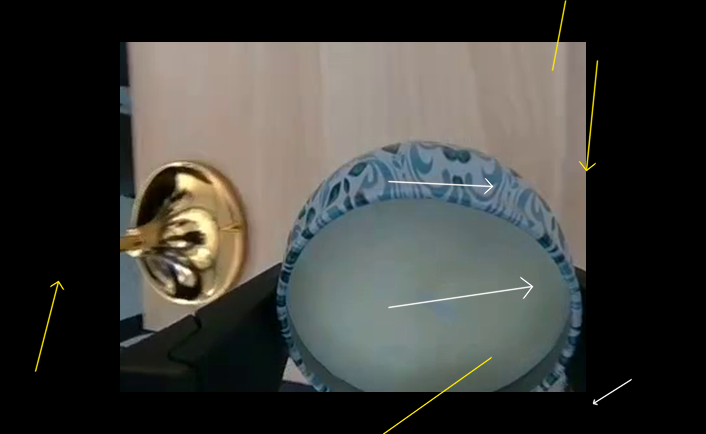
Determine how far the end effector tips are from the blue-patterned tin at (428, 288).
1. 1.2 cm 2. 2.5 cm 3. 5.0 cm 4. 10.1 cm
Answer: 2. 2.5 cm
